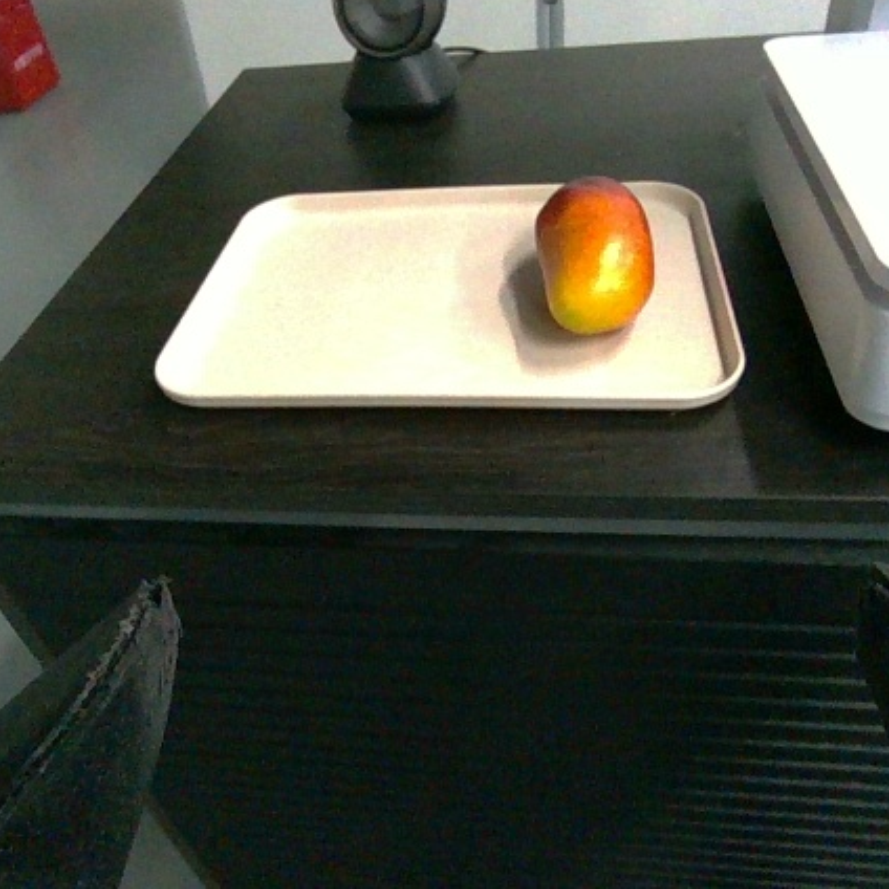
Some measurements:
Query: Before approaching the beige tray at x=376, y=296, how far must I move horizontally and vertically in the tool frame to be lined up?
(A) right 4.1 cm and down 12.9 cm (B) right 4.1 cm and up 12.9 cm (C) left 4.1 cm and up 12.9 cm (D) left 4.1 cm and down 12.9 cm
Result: D
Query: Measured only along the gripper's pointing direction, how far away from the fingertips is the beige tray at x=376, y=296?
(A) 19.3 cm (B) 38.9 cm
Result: B
